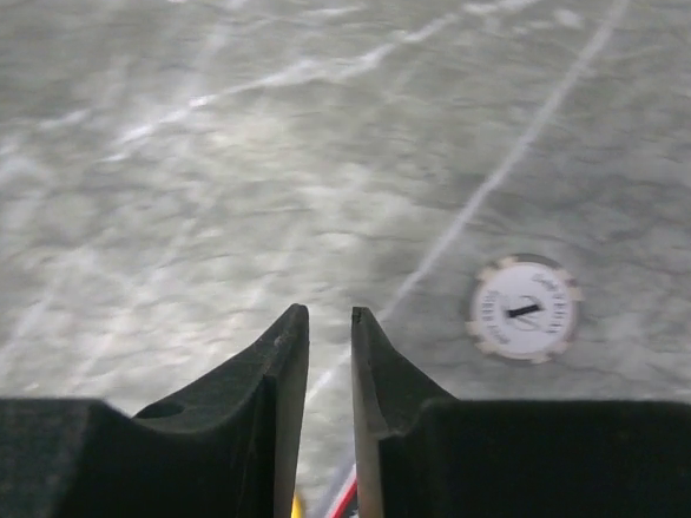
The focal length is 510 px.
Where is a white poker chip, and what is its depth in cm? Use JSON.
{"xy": [527, 294], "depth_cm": 18.1}
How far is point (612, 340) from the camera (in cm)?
18.1
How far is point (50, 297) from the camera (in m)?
0.20
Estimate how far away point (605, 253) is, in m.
0.18
